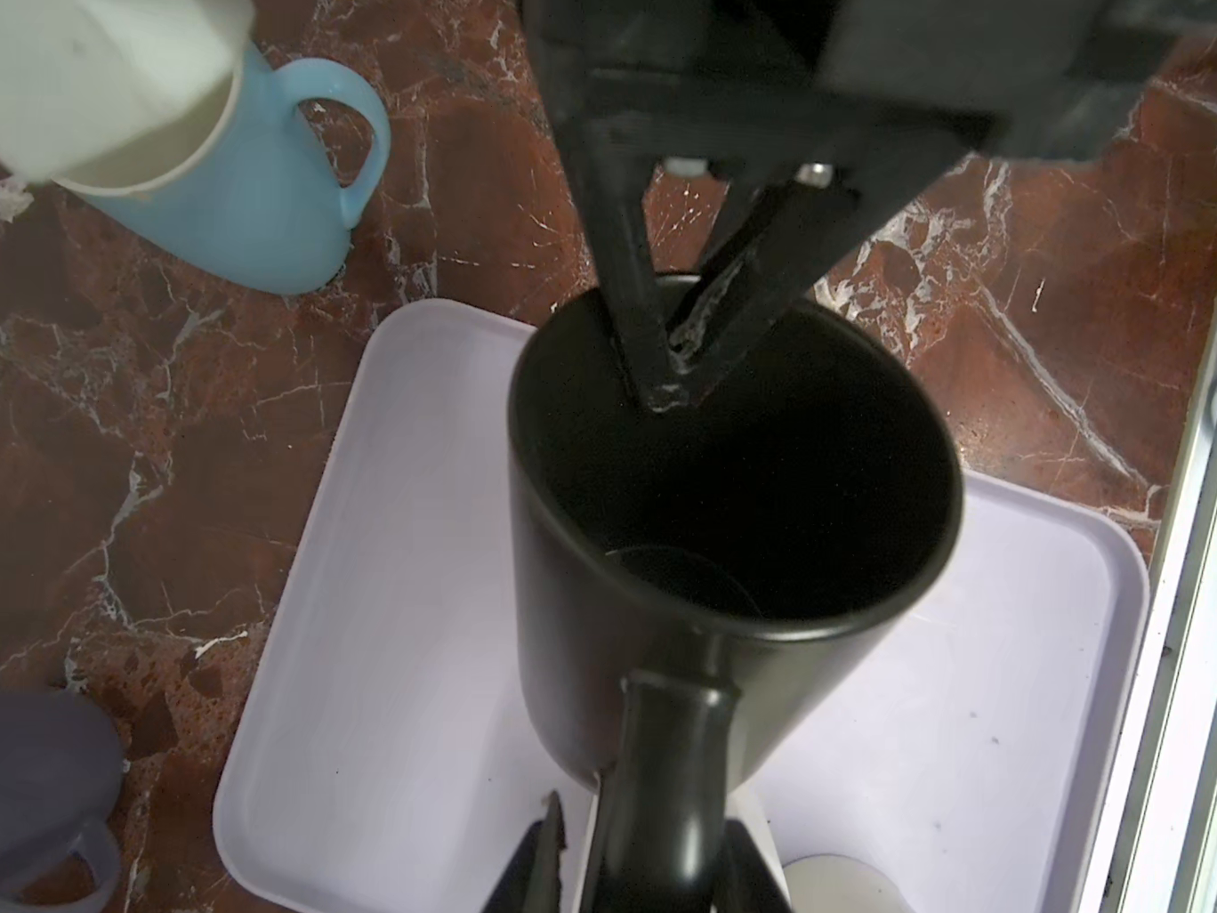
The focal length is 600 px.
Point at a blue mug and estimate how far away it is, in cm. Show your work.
Pixel: (223, 187)
Edge pixels: (184, 259), (267, 65)
Size in the image = √((267 − 184)² + (259 − 65)²) = 211 px
True size ≈ 7.8 cm
Distance = focal length × true size / size in the image = 600 × 7.8 / 211 = 22.2 cm
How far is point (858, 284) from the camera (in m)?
0.30
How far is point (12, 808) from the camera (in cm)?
23.1
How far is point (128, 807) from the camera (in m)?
0.29
